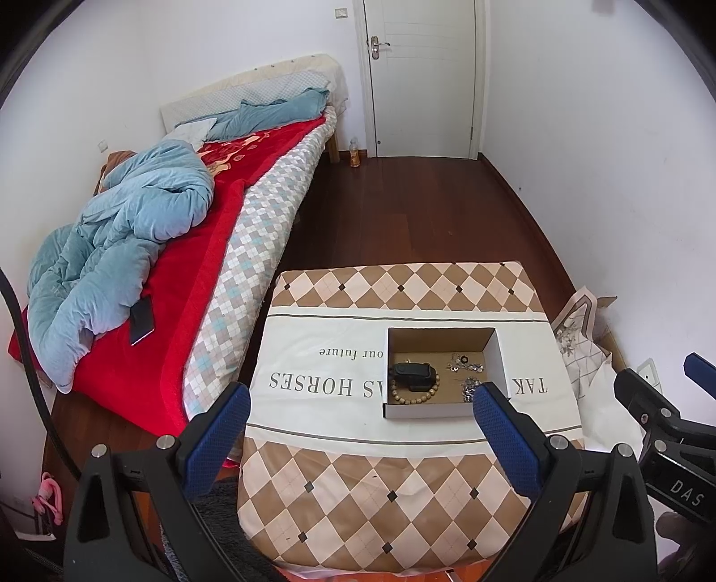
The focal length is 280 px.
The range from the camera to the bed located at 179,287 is 0.534 m.
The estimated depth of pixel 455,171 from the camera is 1.814 m.
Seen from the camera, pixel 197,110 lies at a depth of 1.516 m.
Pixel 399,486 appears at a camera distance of 0.321 m.
